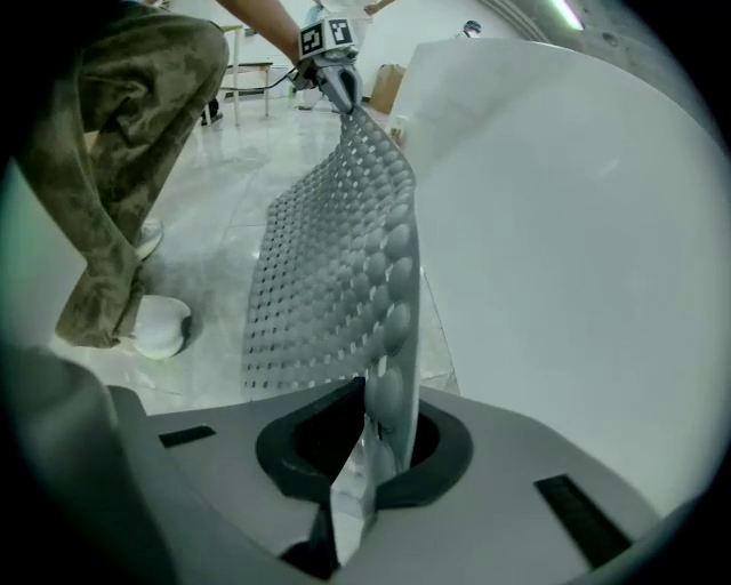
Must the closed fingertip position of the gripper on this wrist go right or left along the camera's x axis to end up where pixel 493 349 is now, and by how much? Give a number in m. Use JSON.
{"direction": "right", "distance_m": 0.230}

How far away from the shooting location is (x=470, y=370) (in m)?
0.307

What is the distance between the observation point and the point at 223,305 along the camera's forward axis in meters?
0.291

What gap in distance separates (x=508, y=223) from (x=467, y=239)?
0.305 ft

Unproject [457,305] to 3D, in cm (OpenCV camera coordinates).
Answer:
(19.3, 2.8, 34.8)

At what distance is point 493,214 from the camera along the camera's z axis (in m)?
0.246

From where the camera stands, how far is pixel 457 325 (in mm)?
347

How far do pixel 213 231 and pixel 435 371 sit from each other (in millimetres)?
654

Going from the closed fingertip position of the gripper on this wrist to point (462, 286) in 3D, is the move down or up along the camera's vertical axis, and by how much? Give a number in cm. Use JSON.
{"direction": "up", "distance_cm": 6.6}

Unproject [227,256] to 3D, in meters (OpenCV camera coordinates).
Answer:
(-0.332, -0.086, 0.338)

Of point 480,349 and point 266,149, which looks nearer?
point 480,349

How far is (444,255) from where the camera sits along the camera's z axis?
38.0cm

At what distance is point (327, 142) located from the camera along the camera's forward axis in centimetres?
73.3

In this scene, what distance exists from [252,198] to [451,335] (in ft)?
2.217

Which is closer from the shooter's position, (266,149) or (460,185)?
(460,185)

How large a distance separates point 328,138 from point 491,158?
3.048 ft

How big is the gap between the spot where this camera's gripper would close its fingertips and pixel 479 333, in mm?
288

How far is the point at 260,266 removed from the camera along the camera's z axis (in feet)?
1.096

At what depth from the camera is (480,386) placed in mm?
278

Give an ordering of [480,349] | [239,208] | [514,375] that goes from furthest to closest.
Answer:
[239,208], [480,349], [514,375]

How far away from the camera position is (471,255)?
306mm

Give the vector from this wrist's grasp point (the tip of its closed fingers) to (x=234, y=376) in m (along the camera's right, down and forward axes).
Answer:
(-0.231, 0.097, 0.137)

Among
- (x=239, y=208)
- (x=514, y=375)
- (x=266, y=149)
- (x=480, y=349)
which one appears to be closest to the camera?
(x=514, y=375)

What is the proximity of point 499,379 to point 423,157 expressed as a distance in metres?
0.577

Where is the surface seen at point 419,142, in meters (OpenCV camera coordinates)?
(0.156, -0.456, 0.412)

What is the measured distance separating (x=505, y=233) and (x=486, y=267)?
6.9 centimetres

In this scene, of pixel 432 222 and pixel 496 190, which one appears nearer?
pixel 496 190
